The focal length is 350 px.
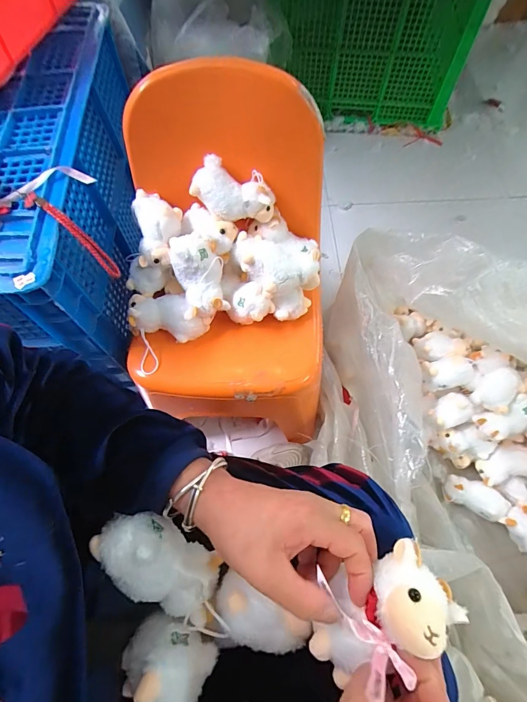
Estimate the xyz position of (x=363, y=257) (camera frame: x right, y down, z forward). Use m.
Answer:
(0.226, -0.211, 0.791)

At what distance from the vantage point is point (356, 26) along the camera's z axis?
104.5 cm

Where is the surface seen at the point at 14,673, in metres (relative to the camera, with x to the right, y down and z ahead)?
(-0.150, 0.194, 0.211)

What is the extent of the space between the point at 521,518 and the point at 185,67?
95.7 centimetres

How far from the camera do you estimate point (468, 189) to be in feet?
4.20

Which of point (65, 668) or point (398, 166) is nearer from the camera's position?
point (65, 668)

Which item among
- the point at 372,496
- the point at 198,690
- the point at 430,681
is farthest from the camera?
the point at 372,496

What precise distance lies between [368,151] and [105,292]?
3.749 ft

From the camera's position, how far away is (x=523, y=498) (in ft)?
2.33

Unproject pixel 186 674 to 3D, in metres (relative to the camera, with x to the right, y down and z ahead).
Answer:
(-0.062, 0.259, 0.280)

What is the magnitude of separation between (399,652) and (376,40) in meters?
1.47

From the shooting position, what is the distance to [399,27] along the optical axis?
3.454ft

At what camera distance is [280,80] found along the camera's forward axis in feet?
1.51

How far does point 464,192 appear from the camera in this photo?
128.5cm

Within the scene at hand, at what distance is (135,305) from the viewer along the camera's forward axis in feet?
1.83

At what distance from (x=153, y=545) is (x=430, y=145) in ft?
4.86

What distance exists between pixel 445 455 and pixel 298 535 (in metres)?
0.68

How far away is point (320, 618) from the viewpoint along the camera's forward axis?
9.47 inches

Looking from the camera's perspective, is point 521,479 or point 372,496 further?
point 521,479

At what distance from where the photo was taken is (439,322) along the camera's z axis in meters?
0.82

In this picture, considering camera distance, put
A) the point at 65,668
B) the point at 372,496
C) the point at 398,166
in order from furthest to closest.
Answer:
1. the point at 398,166
2. the point at 372,496
3. the point at 65,668

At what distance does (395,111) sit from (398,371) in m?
1.08

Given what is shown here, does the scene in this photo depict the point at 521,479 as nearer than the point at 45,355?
No
